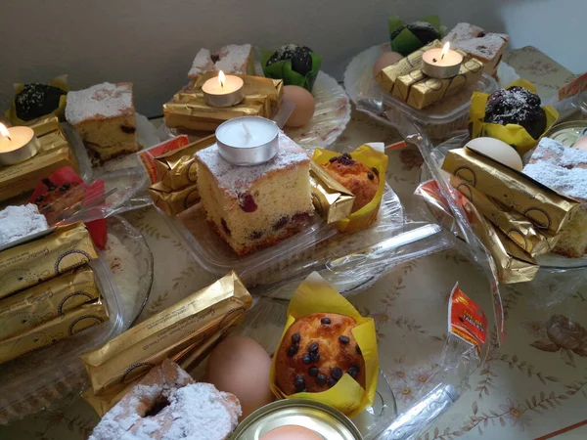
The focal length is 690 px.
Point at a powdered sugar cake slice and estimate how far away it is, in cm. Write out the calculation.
Pixel: (255, 197)
Endpoints: (202, 201), (310, 192)
Span in pixels = sqrt((310 - 202)^2 + (201 - 192)^2) = 108 px
Real span ≈ 6.8 cm
Distance = focal length * real span / span in pixels = 690 * 6.8 / 108 = 43.4 cm
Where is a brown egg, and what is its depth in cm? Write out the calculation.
Pixel: (241, 372)
Endpoints: (223, 340), (261, 406)
Span in pixels = sqrt((261 - 223)^2 + (406 - 340)^2) = 76 px
Real span ≈ 4.2 cm
Distance = focal length * real span / span in pixels = 690 * 4.2 / 76 = 38.1 cm
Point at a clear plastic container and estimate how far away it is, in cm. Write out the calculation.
Pixel: (277, 253)
Endpoints: (189, 251), (402, 224)
Span in pixels = sqrt((402 - 189)^2 + (251 - 224)^2) = 215 px
Real span ≈ 13.8 cm
Distance = focal length * real span / span in pixels = 690 * 13.8 / 215 = 44.3 cm
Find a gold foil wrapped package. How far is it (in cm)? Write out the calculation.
Pixel: (165, 334)
Endpoints: (91, 379), (246, 289)
Span in pixels = sqrt((246 - 91)^2 + (379 - 289)^2) = 179 px
Real span ≈ 9.7 cm
Distance = focal length * real span / span in pixels = 690 * 9.7 / 179 = 37.4 cm
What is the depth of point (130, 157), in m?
0.539
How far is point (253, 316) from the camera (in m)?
0.432
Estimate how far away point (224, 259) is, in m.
0.432
